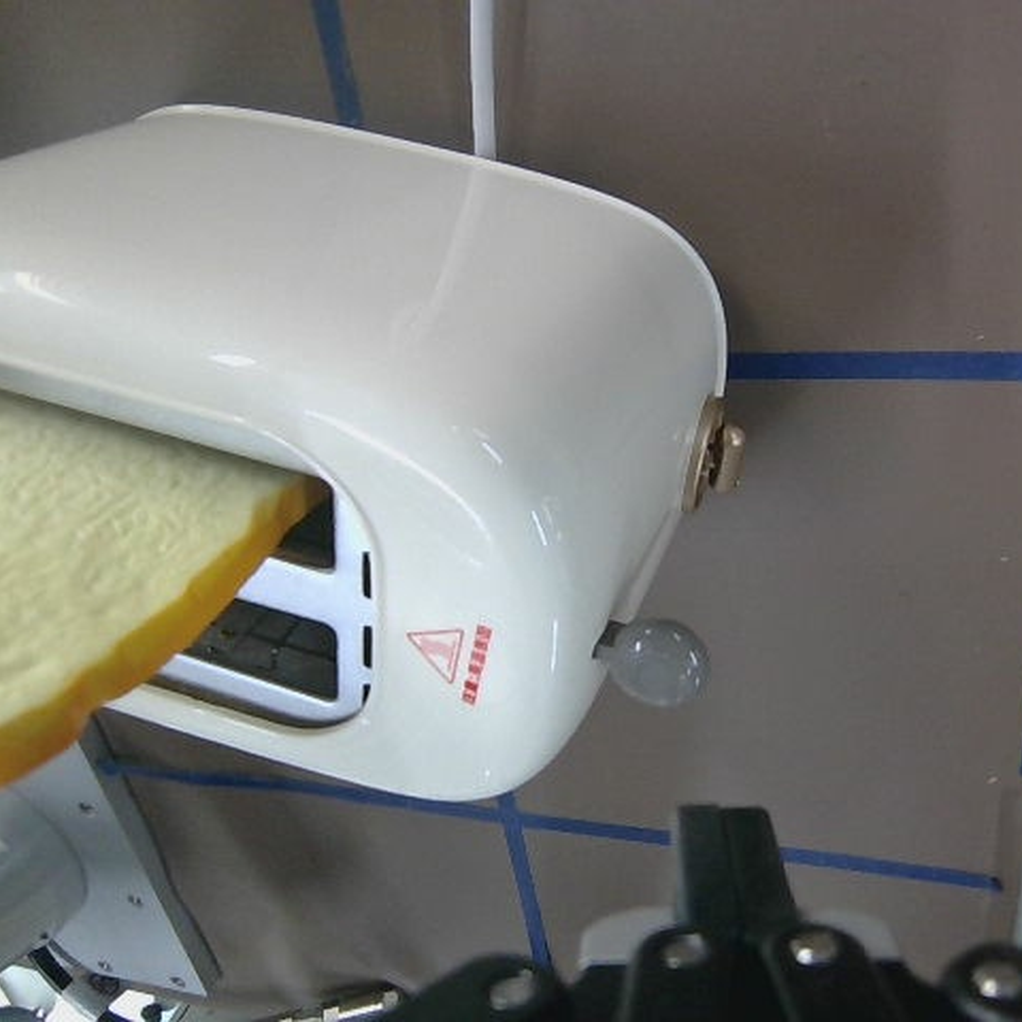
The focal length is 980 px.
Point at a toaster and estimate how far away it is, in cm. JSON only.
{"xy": [460, 339], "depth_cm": 22.5}
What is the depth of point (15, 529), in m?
0.205
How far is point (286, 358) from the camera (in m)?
0.207
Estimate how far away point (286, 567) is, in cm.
23.0
